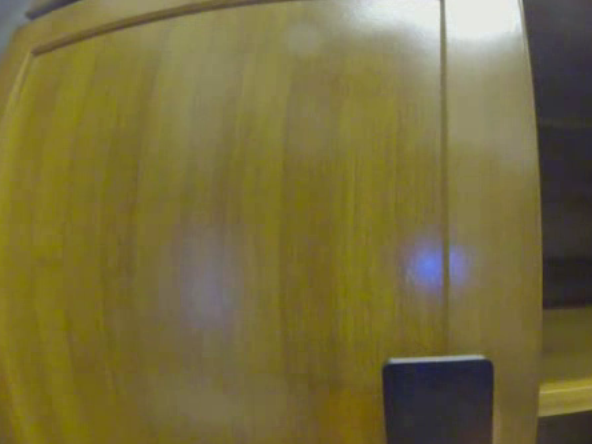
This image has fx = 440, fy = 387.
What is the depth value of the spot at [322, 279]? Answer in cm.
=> Looking through the camera, the spot at [322, 279] is about 14.9 cm away.
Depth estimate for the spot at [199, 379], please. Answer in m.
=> The camera sees the spot at [199, 379] at a depth of 0.156 m.
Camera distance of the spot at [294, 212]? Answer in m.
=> The z-distance from the camera to the spot at [294, 212] is 0.153 m.
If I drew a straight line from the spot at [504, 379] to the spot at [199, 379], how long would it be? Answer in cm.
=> The distance from the spot at [504, 379] to the spot at [199, 379] is 11.6 cm.
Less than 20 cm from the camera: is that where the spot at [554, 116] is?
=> No.
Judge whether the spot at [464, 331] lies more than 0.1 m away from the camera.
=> Yes.
